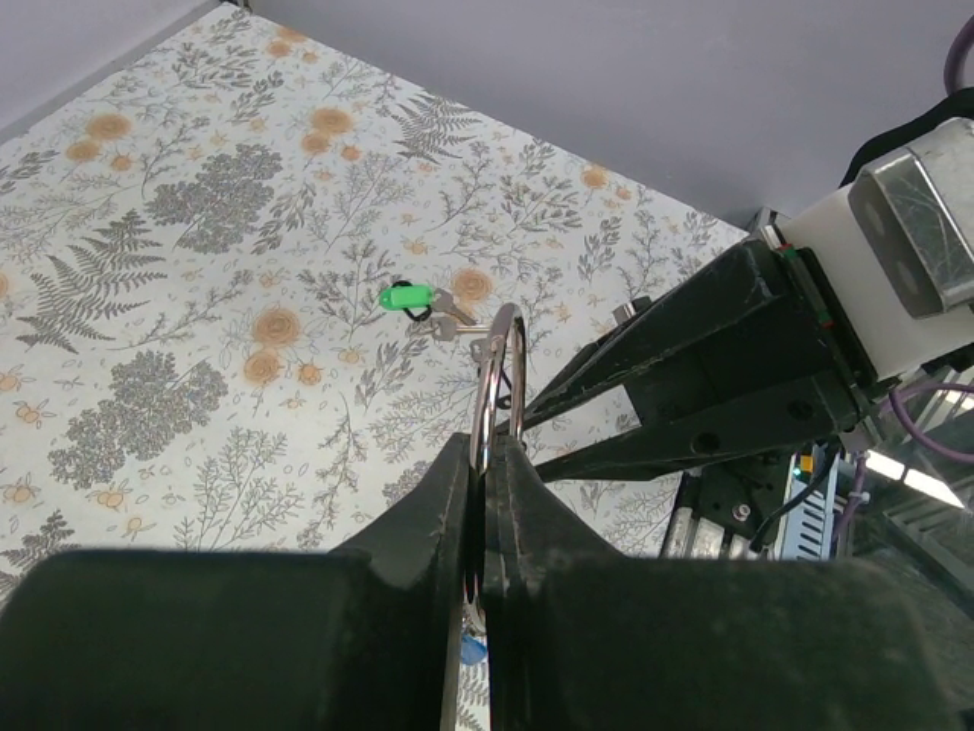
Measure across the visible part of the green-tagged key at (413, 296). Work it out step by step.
Actual size ≈ 5.0 cm
Opposite edges: (379, 300), (433, 295)
Apparent size = √((433 − 379)² + (300 − 295)²) = 54 px
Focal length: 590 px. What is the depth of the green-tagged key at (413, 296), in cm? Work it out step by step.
Depth = focal length × actual size ÷ apparent size = 590 × 5.0 ÷ 54 = 54.6 cm
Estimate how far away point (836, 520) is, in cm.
51.1
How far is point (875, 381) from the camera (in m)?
0.185
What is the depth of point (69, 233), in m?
0.520
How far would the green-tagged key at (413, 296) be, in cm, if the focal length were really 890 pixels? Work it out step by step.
Depth = focal length × actual size ÷ apparent size = 890 × 5.0 ÷ 54 = 82.4 cm
